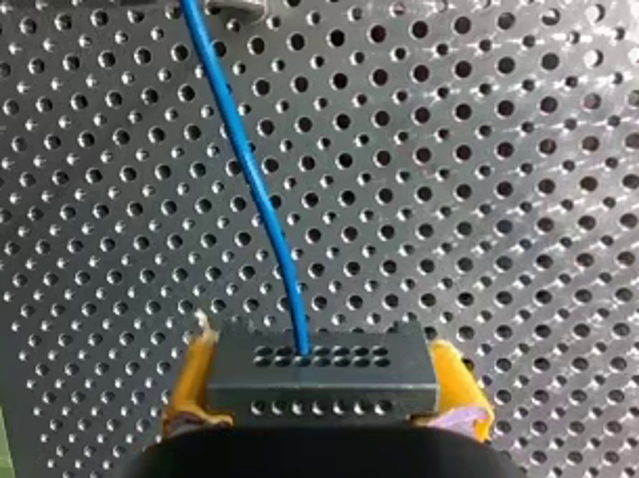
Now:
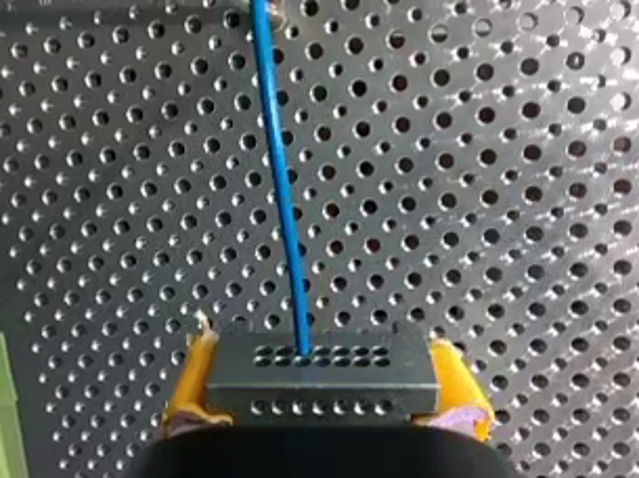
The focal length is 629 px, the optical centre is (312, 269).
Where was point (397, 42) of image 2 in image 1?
[378, 37]
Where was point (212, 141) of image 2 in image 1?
[192, 128]
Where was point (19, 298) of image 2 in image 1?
out of view
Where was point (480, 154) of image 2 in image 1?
[456, 149]
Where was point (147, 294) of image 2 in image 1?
[127, 276]
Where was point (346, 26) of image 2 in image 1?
[328, 18]
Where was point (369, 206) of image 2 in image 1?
[347, 197]
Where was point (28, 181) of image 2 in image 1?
[5, 163]
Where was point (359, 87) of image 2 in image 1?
[340, 79]
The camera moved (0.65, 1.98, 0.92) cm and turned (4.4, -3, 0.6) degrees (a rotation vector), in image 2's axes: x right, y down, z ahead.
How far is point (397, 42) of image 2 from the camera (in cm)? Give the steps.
Same point in image 1: (378, 37)
Lens distortion: small
With the camera's turn undone = (378, 37) rotated by (-4.4, 3, -0.6) degrees = (407, 88)
Shift in y = 88 - 42 = 46 px
Pixels from centre = 88 - 269 = -181 px
Depth = (focal length * move down - pixels from centre * move ahead) / shift = (629 * 1.98 - (-181) * 0.92) / 46 = (1245.42 - (-166.52)) / 46 = 1411.94 / 46 = 30.7 cm
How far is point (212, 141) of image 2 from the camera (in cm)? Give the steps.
Same point in image 1: (192, 128)
Lens distortion: small
With the camera's turn undone = (192, 128) rotated by (-4.4, 3, -0.6) degrees = (226, 180)
Shift in y = 180 - 141 = 39 px
Pixels from centre = 180 - 269 = -89 px
Depth = (focal length * move down - pixels from centre * move ahead) / shift = (629 * 1.98 - (-89) * 0.92) / 39 = (1245.42 - (-81.88)) / 39 = 1327.3 / 39 = 34.0 cm
